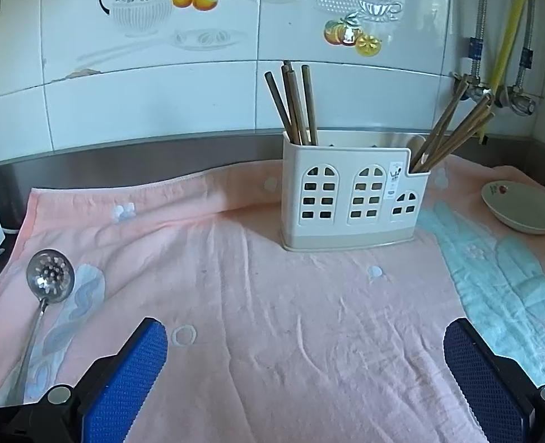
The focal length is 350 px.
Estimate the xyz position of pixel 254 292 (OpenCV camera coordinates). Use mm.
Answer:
(-20, 78, 376)

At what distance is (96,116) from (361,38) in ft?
1.380

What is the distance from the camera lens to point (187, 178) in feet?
1.631

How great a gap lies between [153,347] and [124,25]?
459 millimetres

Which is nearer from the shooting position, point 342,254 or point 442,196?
point 342,254

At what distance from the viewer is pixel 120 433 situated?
0.246 ft

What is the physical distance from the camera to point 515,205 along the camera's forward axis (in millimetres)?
546

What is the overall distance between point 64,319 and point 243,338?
202 mm

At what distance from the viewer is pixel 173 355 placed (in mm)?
295

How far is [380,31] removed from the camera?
469mm

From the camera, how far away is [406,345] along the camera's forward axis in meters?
0.306

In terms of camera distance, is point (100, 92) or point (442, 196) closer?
point (100, 92)

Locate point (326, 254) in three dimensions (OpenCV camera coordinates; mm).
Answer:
(69, 42, 437)

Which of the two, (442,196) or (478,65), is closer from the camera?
(478,65)

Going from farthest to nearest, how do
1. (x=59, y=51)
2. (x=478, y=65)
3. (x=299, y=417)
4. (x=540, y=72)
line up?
(x=540, y=72) > (x=478, y=65) > (x=59, y=51) > (x=299, y=417)

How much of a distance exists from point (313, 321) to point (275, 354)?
57 mm

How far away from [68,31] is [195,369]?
468mm

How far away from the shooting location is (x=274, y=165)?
0.519 m

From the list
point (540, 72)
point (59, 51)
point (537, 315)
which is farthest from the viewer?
point (540, 72)

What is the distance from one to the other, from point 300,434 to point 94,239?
1.214ft

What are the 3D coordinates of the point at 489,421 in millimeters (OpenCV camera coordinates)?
(57, 54, 67)

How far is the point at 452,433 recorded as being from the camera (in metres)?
0.217

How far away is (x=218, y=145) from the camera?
19.47 inches
